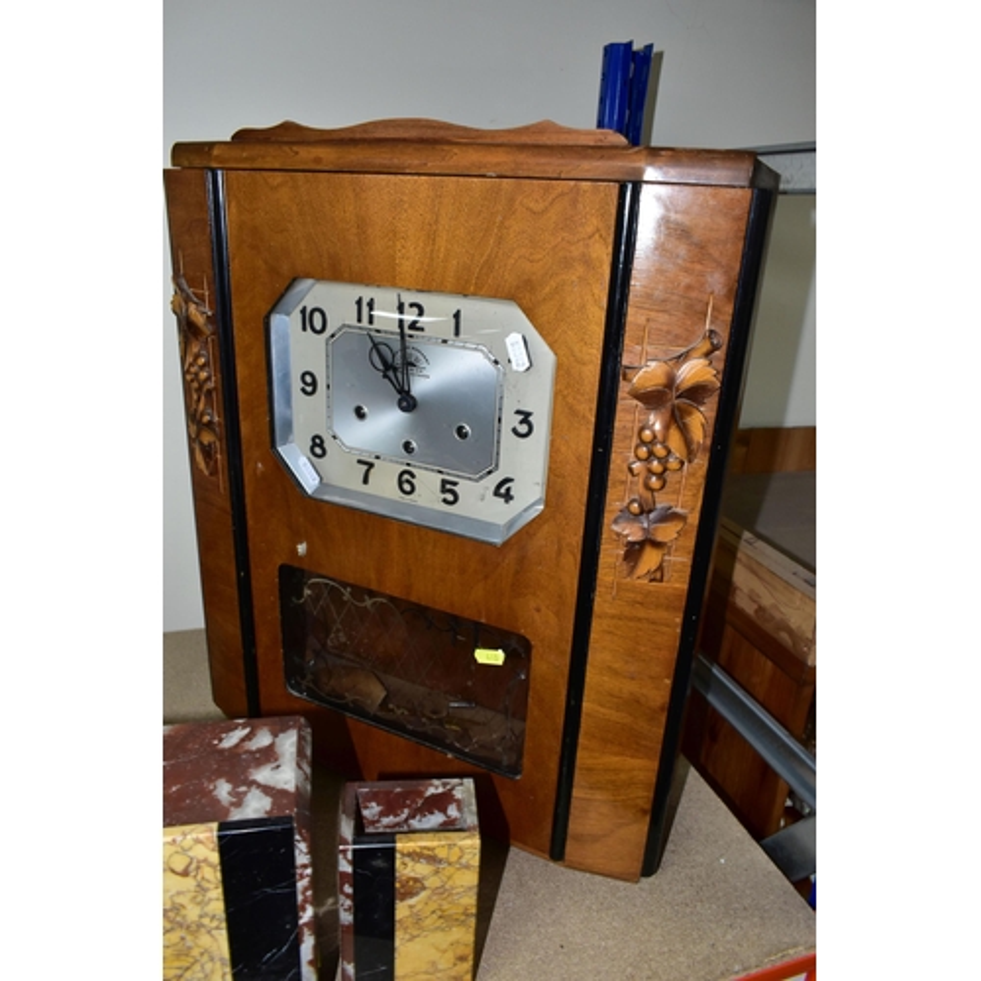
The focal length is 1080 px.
I want to know how far the spot at x=636, y=269 is from the camera. Give it in centimetres. Return JSON. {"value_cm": 72.9}
Distance of the silvered clock dial at x=413, y=405 from the lens in centimetres? Return JSON. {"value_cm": 84.1}
Estimate the distance between the camera and the carved grape cluster at x=664, y=450. Give it in centimetres. Return JSON. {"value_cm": 76.0}
I need to know which is nearer the camera, the spot at x=409, y=28 or the walnut clock case at x=465, y=450. Return JSON. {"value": "walnut clock case at x=465, y=450"}
How far apart are the spot at x=636, y=269 and the silvered clock dial at x=413, y=405 in real space, point to point in centimetres? Return JSON. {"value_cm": 21.2}
Estimate how far from the lens the carved leaf decoration at x=648, y=538 is. Give it in centimetres. Return JSON. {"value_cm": 78.5}
What's the depth of the clock hand at x=391, y=371 in this frame in centimetres? Return JSON. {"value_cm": 83.9}
